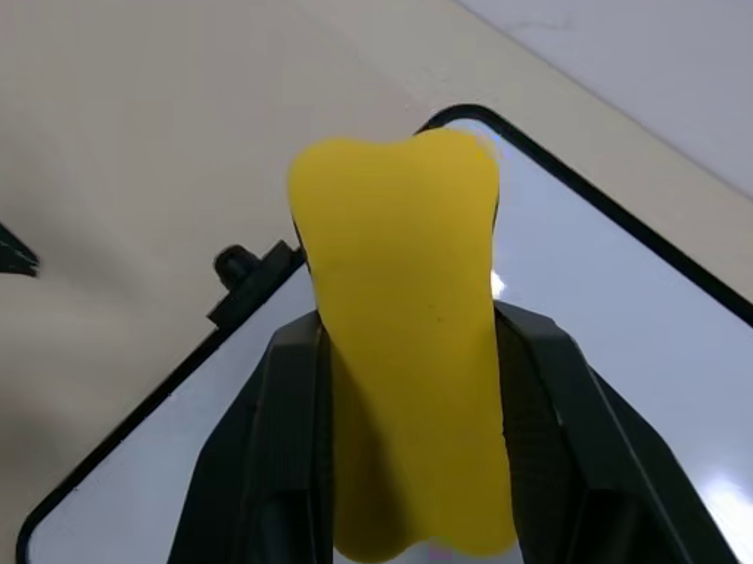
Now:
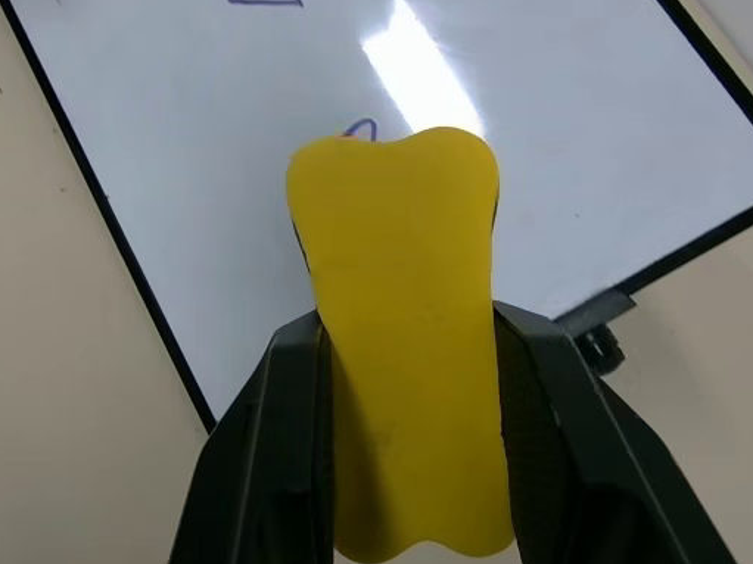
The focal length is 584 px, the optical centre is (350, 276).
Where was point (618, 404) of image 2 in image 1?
on the gripper
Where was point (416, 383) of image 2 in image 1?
moved
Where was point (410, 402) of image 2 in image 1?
moved
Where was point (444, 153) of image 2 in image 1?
moved
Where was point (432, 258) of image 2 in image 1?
moved
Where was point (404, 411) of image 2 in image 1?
moved
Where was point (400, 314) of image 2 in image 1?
moved
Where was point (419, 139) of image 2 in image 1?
moved
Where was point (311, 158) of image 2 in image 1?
moved
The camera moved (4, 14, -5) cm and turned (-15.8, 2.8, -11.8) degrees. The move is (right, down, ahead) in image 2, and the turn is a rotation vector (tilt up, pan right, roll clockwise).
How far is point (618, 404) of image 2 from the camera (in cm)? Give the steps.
In image 1: it moves with the camera, so can't triangulate
Estimated depth: about 6.8 cm
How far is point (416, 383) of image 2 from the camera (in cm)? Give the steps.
In image 1: it moved, so can't triangulate
Estimated depth: about 8.7 cm
